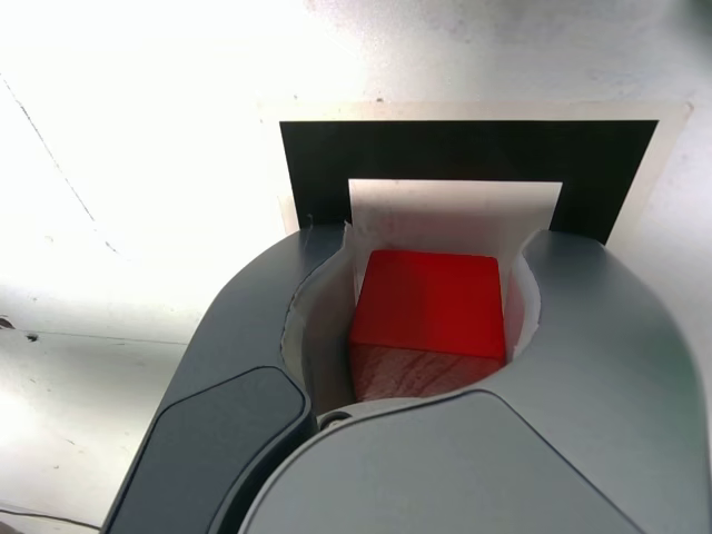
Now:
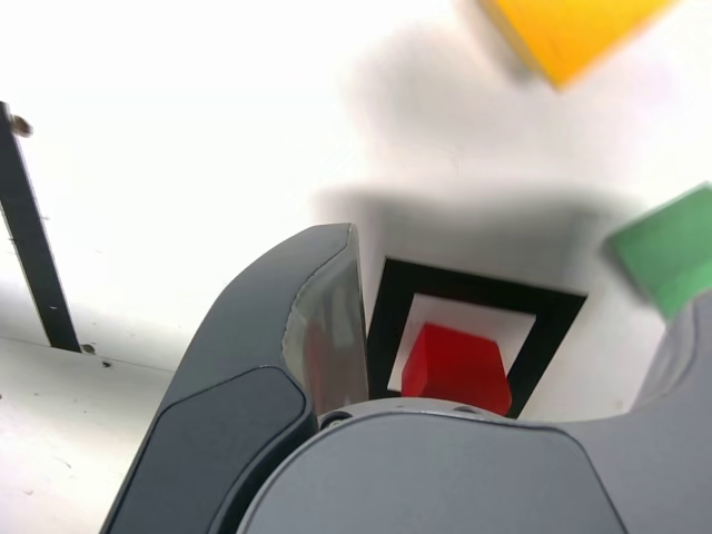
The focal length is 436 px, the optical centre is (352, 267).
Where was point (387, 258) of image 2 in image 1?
[286, 126]
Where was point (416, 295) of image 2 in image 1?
[353, 181]
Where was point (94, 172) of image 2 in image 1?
out of view
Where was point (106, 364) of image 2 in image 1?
[31, 338]
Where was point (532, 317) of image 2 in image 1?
[555, 184]
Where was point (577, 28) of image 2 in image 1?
out of view
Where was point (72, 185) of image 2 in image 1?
out of view
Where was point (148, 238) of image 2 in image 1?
out of view
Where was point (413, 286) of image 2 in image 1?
[343, 167]
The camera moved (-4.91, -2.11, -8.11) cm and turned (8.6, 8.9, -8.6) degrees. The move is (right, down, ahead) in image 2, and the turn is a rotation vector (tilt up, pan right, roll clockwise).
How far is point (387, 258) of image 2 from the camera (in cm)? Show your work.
Same point in image 1: (286, 126)
Lens distortion: small
Corrected for the turn = (286, 126) rotated by (-8.6, -8.9, 8.6) degrees = (236, 179)
Shift in x = 236 − 387 = -151 px
Pixels from centre = 236 − 352 = -116 px
Depth = (focal length × move right − pixels from centre × move ahead) ÷ shift = (436 × (-4.91) − (-116) × (-8.11)) ÷ (-151) = (-2140.76 − 940.76) ÷ (-151) = -3081.52 ÷ (-151) = 20.4 cm
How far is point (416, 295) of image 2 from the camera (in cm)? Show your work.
Same point in image 1: (353, 181)
Lens distortion: small
Corrected for the turn = (353, 181) rotated by (-8.6, -8.9, 8.6) degrees = (293, 243)
Shift in x = 293 − 416 = -123 px
Pixels from centre = 293 − 352 = -59 px
Depth = (focal length × move right − pixels from centre × move ahead) ÷ shift = (436 × (-4.91) − (-59) × (-8.11)) ÷ (-123) = (-2140.76 − 478.49) ÷ (-123) = -2619.25 ÷ (-123) = 21.3 cm
